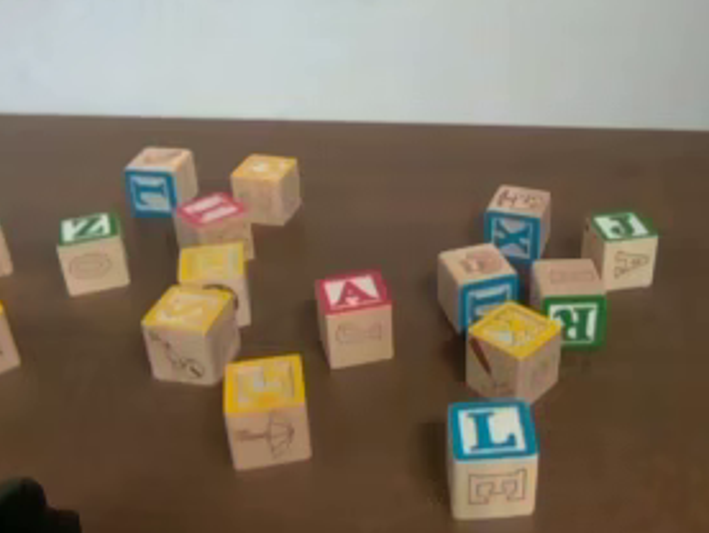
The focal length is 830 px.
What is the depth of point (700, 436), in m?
0.344
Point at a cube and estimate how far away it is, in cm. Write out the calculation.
Position in the image: (495, 457)
Edges: (493, 401), (493, 516)
Span in the image = 516 - 401 = 115 px
Actual span ≈ 4.1 cm
Distance = focal length · actual span / span in the image = 830 · 4.1 / 115 = 29.6 cm
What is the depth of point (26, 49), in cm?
61.4
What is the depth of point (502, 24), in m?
0.592
